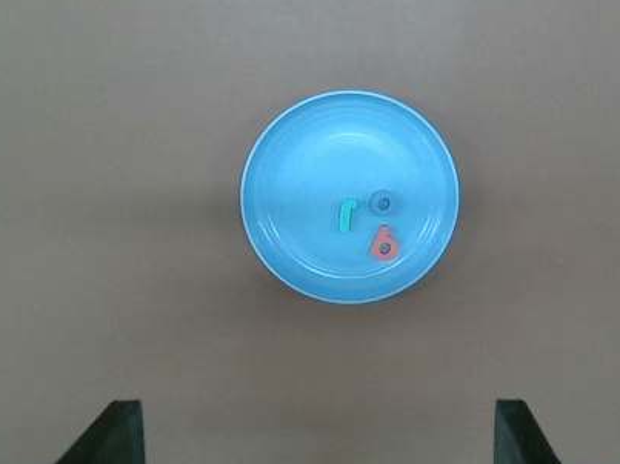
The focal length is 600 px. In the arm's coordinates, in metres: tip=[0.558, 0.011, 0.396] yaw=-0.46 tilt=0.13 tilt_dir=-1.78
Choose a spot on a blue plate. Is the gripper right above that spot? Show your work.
Blue plate: at (348, 182)
Going straight down, the gripper lands at: (333, 165)
Error right in the image ~ 0.013 m
Error up in the image ~ -0.016 m
Image right, in the arm's axes = (cos(yaw), sin(yaw)) = (cos(-0.46), sin(-0.46)) = (0.896, -0.444)
Image up, in the arm's axes = (-sin(yaw), cos(yaw)) = (0.444, 0.896)
Move = error right * image right + error up * image up = 0.013 * (0.896, -0.444) + (-0.016) * (0.444, 0.896) = (0.005, -0.020) m
New position = tip + move = (0.558, 0.011) + (0.005, -0.020) = (0.563, -0.009) m
Distance to move = sqrt(0.005**2 + (-0.020)**2) = 0.021 m
Lined up (within 0.02 m)? 0.021 >= 0.02, so no
